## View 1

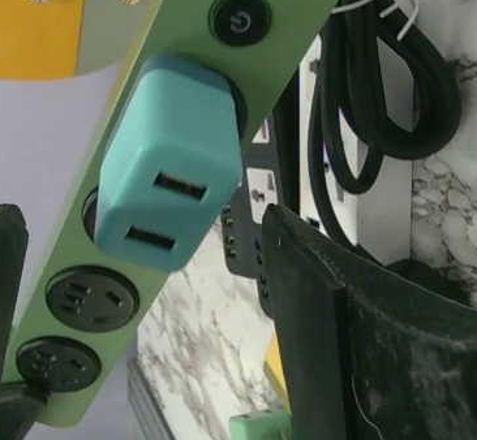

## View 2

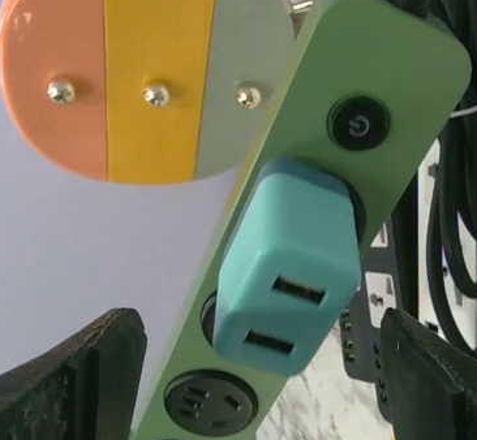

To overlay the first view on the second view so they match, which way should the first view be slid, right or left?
Right
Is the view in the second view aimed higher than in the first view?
Yes
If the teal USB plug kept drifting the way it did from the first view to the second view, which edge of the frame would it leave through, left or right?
Right
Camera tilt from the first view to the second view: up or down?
Up
